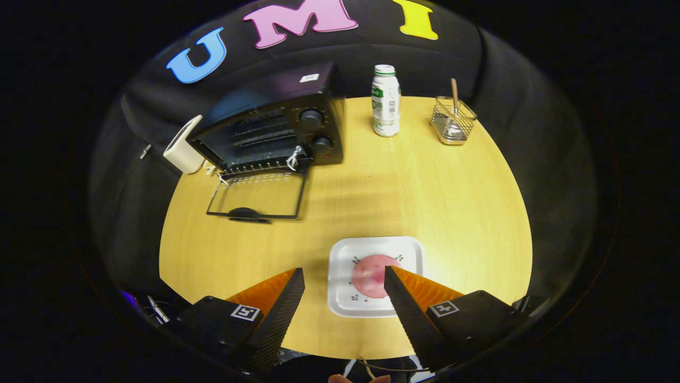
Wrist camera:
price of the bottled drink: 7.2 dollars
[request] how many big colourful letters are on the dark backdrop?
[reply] there are four letters on the backdrop.
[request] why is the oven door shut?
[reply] it isn't shut, the oven door is hanging open.
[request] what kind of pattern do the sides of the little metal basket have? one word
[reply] grid
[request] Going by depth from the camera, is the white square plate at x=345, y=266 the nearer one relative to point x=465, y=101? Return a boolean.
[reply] true
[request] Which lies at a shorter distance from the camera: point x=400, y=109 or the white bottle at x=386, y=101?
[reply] white bottle at x=386, y=101
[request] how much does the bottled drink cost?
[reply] the bottled drink costs 7.2 dollars.
